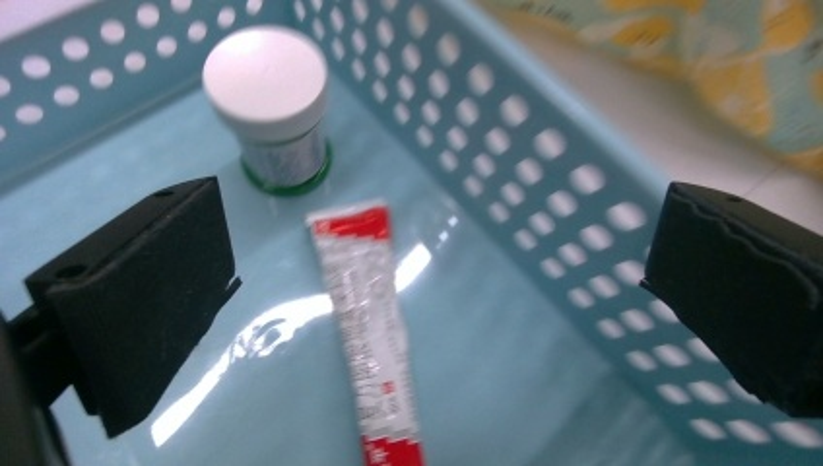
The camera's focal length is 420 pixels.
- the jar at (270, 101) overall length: 61 mm
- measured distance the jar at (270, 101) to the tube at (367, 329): 85 mm
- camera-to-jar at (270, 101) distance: 136 mm
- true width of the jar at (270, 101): 35 mm
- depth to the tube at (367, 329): 152 mm
